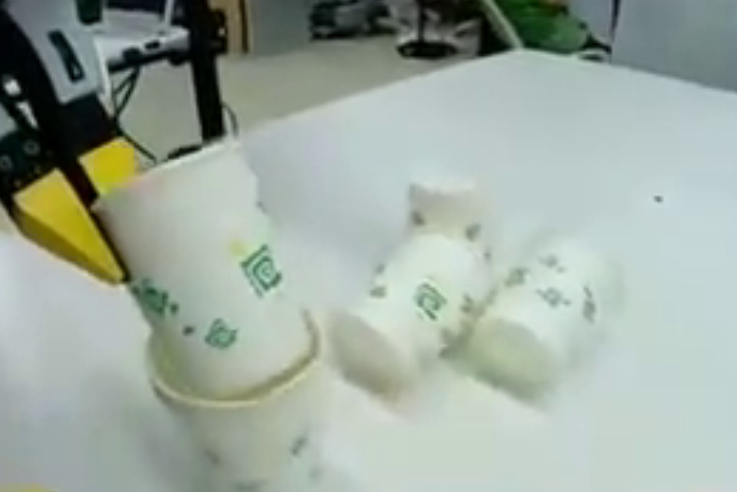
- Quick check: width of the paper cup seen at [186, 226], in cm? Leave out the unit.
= 5.4
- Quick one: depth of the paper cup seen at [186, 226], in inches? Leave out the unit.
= 7.9
